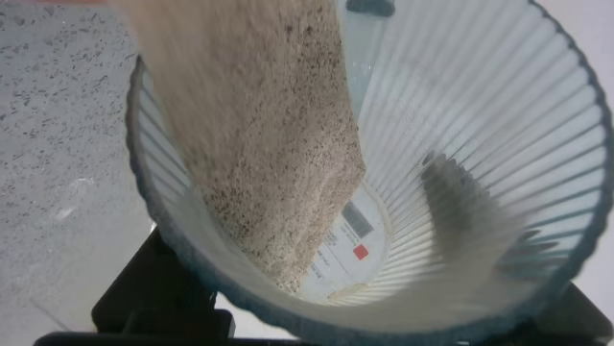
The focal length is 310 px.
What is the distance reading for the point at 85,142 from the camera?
0.786 feet

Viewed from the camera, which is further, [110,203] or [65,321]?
[65,321]

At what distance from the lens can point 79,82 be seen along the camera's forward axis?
7.55 inches

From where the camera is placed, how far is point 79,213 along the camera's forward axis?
0.311 metres

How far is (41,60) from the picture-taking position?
160 millimetres

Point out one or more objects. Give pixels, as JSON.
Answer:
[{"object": "cup", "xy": [480, 144]}]

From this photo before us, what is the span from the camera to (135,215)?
0.467 m

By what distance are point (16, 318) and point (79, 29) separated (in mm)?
388

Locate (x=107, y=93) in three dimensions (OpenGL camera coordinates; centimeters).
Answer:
(-14.1, 5.9, -22.2)

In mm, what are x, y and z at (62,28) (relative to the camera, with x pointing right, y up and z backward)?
(-124, 76, -158)

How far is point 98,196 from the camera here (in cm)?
32.2

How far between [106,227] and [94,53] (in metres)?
0.286

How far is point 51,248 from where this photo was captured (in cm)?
31.3

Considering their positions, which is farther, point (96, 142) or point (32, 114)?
point (96, 142)

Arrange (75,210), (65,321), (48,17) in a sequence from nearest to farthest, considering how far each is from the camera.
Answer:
1. (48,17)
2. (75,210)
3. (65,321)

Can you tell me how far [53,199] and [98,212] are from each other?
0.099 metres

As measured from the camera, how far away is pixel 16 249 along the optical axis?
0.263 metres

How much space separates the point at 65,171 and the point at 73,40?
0.121 metres
